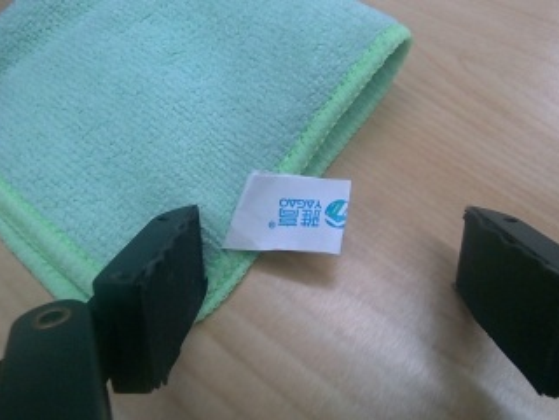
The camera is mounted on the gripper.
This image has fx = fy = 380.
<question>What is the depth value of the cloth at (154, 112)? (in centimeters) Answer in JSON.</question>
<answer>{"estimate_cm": 11.3}</answer>
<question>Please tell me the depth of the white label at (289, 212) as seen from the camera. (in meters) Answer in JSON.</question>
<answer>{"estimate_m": 0.105}</answer>
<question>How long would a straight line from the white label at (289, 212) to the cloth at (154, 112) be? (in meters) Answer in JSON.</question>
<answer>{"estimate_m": 0.049}</answer>
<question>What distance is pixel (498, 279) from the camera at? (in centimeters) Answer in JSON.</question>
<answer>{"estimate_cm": 7.3}</answer>
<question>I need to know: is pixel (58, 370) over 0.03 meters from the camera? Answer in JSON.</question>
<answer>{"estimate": true}</answer>
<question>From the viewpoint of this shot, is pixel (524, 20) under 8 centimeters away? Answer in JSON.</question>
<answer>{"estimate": false}</answer>
